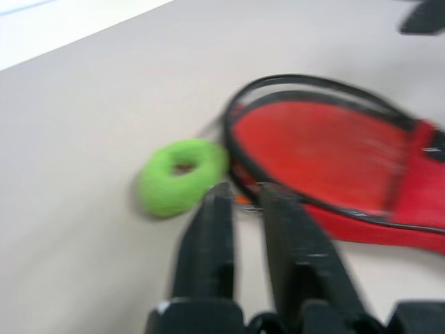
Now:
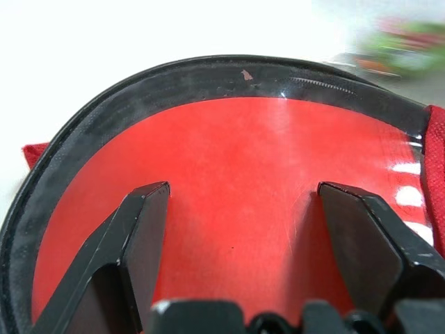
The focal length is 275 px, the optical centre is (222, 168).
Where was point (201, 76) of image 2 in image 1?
[318, 86]
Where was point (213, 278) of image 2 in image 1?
[309, 158]
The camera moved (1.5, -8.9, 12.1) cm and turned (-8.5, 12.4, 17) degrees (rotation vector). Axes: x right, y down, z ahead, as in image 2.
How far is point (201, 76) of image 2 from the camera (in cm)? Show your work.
Match in image 1: (318, 86)
Lens distortion: small
With the camera's turn undone = (318, 86) rotated by (8.5, -12.4, -17) degrees = (225, 27)
Disparity in y = 27 - 76 = -49 px
Pixels from centre = 27 - 168 = -141 px
Depth = (focal length * move down - pixels from centre * move ahead) / disparity = (275 * (-8.9) - (-141) * 12.1) / (-49) = (-2447.5 - (-1706.1)) / (-49) = -741.4 / (-49) = 15.1 cm
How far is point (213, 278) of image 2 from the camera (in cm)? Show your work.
Match in image 1: (309, 158)
Lens distortion: small
With the camera's turn undone = (309, 158) rotated by (8.5, -12.4, -17) degrees = (236, 102)
Disparity in y = 102 - 278 = -176 px
Pixels from centre = 102 - 168 = -66 px
Depth = (focal length * move down - pixels from centre * move ahead) / disparity = (275 * (-8.9) - (-66) * 12.1) / (-176) = (-2447.5 - (-798.6)) / (-176) = -1648.9 / (-176) = 9.4 cm
